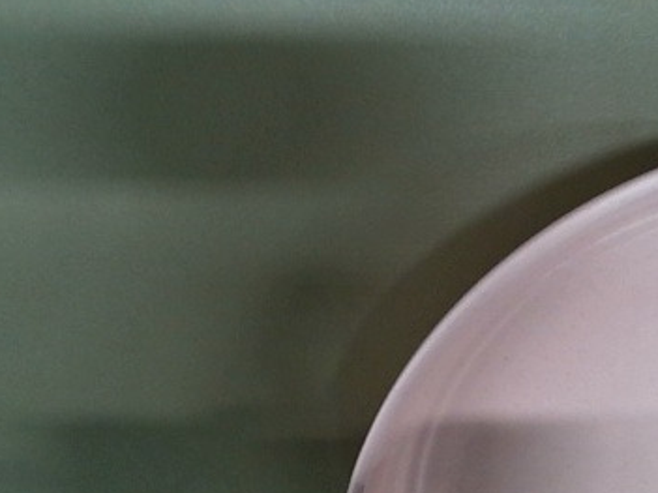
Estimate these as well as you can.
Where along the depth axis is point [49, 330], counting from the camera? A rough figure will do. Around 17 cm.
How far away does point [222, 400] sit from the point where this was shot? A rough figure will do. Around 17 cm.
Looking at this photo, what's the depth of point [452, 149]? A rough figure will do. Around 15 cm.
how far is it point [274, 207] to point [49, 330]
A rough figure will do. Around 6 cm.
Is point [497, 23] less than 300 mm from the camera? Yes.
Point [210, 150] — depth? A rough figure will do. Around 15 cm.
